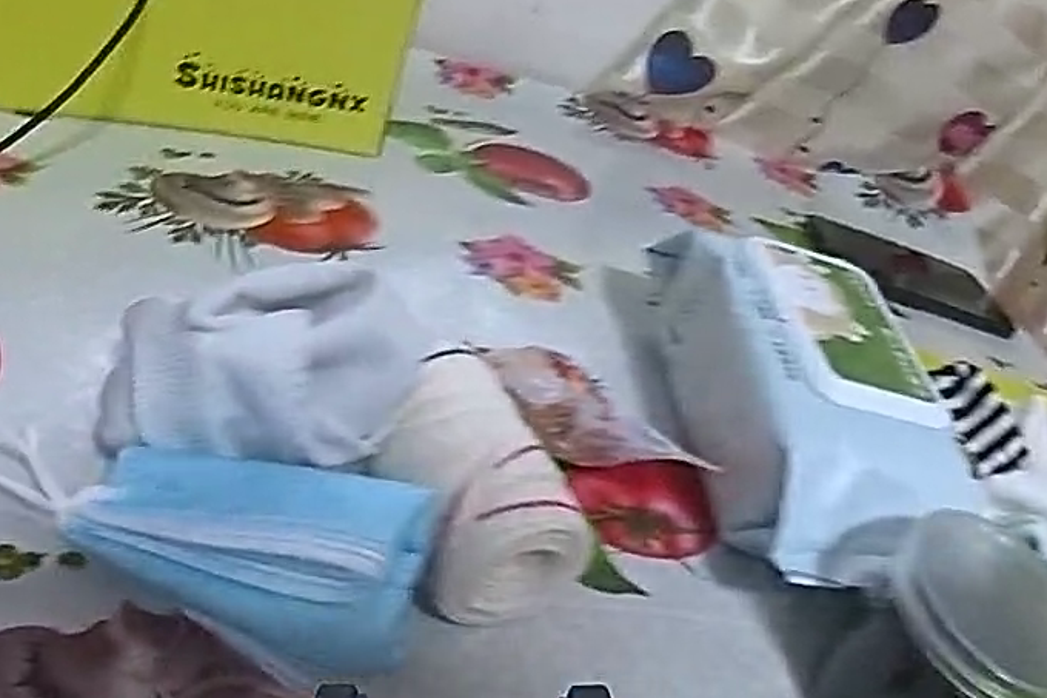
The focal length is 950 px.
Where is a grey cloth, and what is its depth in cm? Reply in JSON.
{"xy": [301, 362], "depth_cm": 22.8}
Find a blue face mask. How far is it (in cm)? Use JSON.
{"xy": [301, 563], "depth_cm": 20.6}
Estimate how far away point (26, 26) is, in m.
0.38
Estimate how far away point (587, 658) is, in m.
0.26
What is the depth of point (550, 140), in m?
0.55
